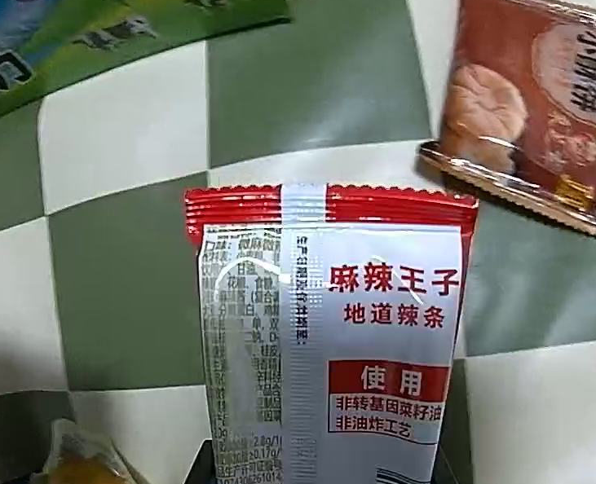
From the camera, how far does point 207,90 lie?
185mm

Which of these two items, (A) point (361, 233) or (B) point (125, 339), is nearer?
(A) point (361, 233)

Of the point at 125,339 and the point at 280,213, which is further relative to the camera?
the point at 125,339

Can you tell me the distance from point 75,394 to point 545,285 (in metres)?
0.17

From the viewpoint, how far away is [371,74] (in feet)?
0.56

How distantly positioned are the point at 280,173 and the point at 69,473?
0.407 ft

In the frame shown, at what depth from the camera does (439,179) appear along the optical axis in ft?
0.52

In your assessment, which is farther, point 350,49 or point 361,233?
point 350,49

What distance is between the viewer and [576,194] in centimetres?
14.1

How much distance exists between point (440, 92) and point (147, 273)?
12.0 centimetres

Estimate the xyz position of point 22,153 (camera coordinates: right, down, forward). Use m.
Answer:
(-0.127, -0.045, 0.207)

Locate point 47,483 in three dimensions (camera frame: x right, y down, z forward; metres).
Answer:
(-0.085, 0.077, 0.139)

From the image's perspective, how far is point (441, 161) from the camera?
0.502 ft

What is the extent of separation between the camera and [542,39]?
154mm

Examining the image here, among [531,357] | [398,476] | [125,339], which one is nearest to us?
[398,476]

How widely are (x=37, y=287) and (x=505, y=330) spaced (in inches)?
6.92

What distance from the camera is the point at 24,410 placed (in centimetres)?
17.8

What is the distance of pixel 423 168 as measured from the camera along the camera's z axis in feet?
0.52

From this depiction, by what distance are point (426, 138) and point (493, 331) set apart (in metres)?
0.07

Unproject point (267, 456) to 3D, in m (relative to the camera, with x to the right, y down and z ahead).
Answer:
(-0.006, 0.042, 0.093)

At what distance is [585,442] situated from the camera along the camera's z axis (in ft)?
0.41

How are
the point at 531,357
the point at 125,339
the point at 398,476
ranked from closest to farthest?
the point at 398,476 < the point at 531,357 < the point at 125,339
